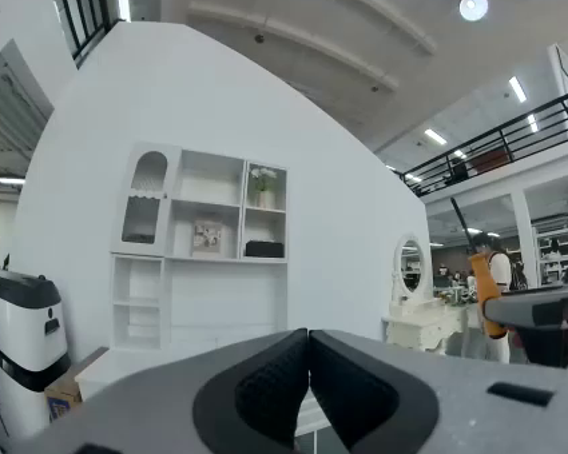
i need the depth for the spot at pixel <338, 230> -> 1.62 m
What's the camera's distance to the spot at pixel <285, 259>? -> 1.19 m
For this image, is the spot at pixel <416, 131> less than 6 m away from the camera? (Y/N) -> Y
